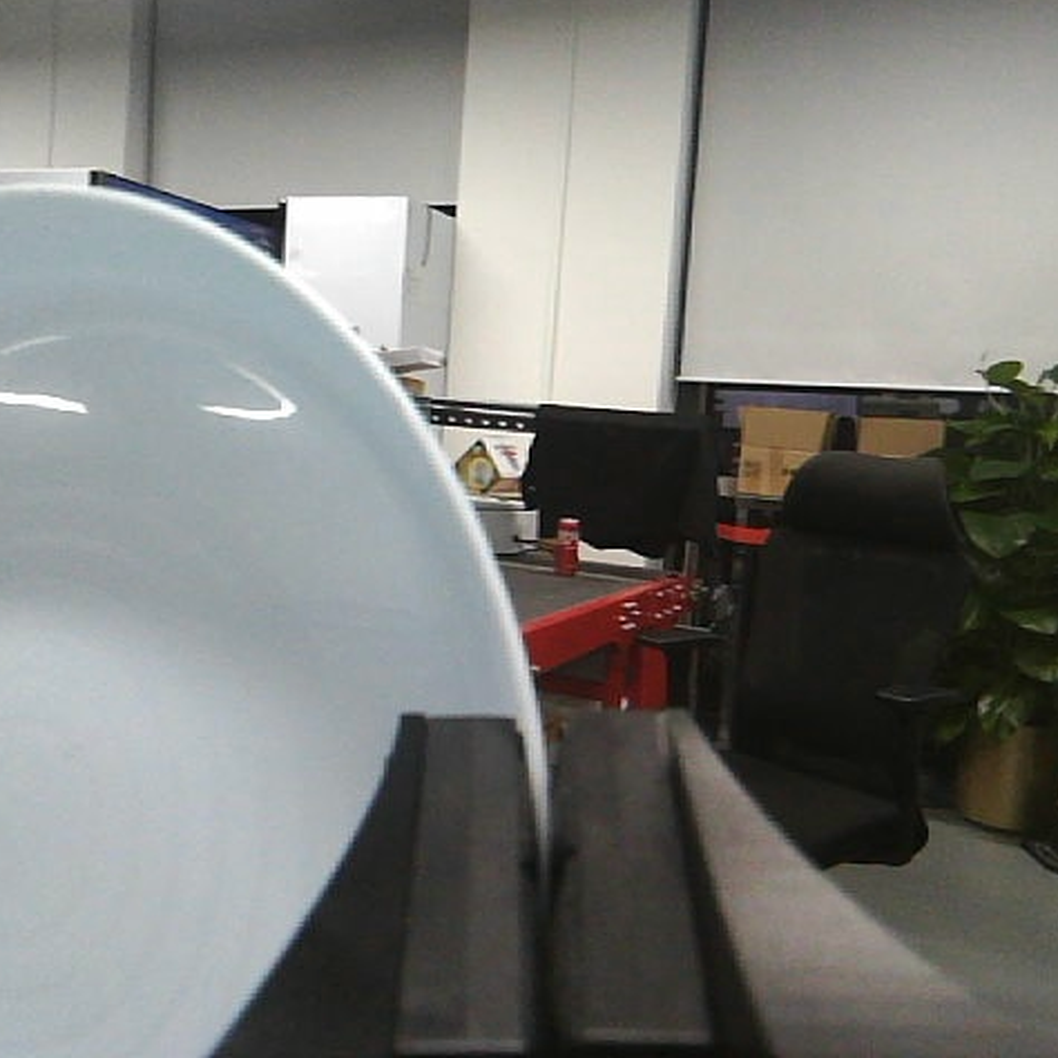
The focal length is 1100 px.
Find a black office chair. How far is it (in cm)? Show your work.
Position in the image: (838, 635)
Endpoints: (737, 639), (935, 672)
Span in the image = √((935 − 737)² + (672 − 639)²) = 201 px
True span ≈ 40.2 cm
Depth = focal length × true span ÷ span in the image = 1100 × 40.2 ÷ 201 = 220.0 cm
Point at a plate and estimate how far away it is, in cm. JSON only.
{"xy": [114, 659], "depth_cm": 16.8}
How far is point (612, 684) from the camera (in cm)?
234.1
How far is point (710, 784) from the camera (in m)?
0.101
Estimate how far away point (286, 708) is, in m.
0.159
